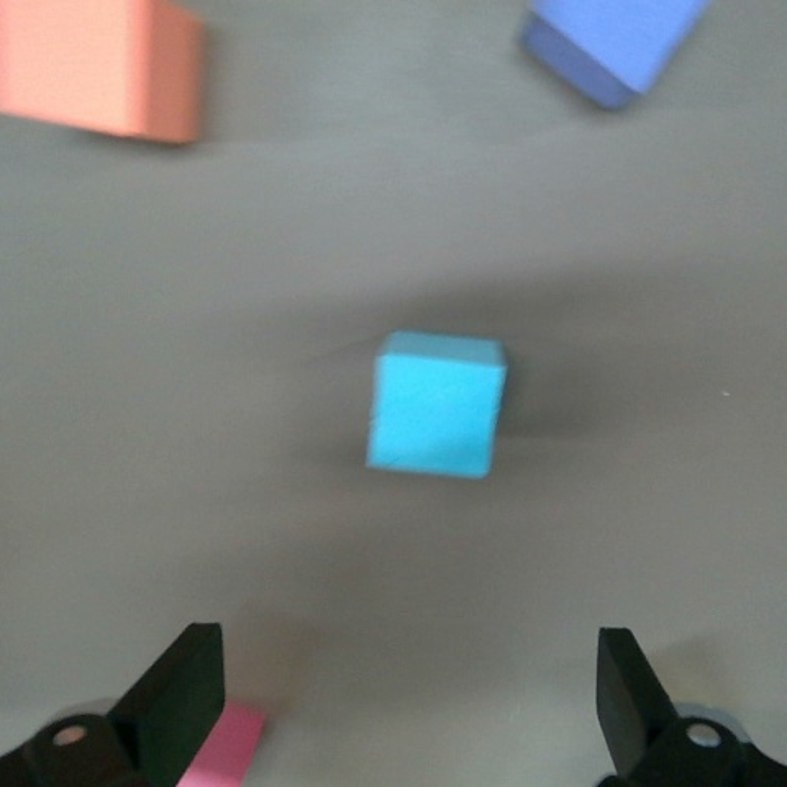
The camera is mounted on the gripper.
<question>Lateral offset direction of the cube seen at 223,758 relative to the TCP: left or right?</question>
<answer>Left.</answer>
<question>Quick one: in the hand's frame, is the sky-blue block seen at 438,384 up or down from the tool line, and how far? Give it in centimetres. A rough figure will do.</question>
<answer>Move 6 centimetres up.</answer>
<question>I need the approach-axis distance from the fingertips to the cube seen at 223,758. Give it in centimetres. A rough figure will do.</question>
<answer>24 centimetres ahead.</answer>
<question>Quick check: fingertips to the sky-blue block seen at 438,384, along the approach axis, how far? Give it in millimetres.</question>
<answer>Roughly 156 millimetres ahead of the tips.</answer>
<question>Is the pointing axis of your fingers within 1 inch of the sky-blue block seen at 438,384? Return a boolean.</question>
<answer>false</answer>
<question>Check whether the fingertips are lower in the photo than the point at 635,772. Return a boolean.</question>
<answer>False.</answer>
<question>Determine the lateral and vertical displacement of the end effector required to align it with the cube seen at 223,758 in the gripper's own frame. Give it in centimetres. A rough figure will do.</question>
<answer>Go 14 centimetres left and 20 centimetres down.</answer>
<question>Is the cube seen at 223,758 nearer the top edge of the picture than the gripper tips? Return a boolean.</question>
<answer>False.</answer>
